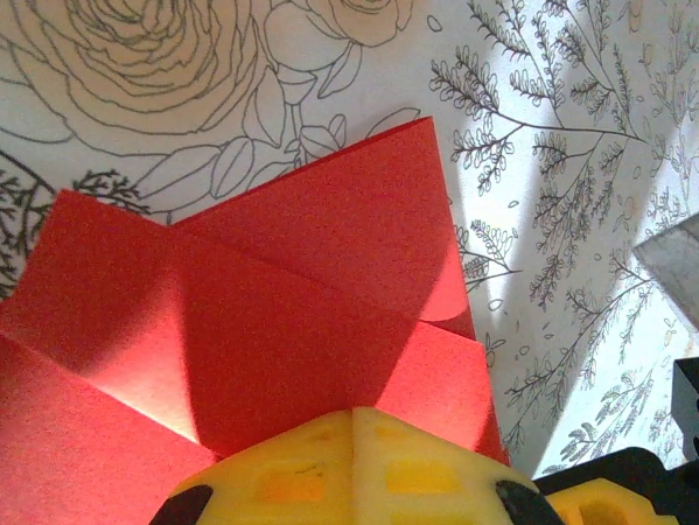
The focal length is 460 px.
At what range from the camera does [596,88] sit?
144 mm

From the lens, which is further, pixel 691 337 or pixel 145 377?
pixel 691 337

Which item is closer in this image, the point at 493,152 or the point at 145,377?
the point at 145,377

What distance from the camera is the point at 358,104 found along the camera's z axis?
0.284 ft

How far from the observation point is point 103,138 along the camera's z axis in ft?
0.199

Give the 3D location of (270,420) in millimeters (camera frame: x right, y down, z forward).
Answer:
(-14, 28, 79)

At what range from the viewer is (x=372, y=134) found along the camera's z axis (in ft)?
0.294

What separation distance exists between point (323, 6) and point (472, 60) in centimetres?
4.2

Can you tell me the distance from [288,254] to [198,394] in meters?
0.027

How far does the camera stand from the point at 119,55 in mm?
61

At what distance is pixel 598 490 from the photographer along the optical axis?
0.113 meters

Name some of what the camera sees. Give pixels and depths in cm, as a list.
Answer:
- paper [317,278]: 8.2 cm

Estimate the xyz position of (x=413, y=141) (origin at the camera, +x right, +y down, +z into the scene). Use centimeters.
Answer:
(1.3, -2.4, 9.2)

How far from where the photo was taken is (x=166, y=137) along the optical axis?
66mm

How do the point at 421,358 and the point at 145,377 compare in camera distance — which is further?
the point at 421,358

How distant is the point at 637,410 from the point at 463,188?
0.547ft

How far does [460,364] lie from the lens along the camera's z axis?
10.8 cm

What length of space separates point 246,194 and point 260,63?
0.069 feet
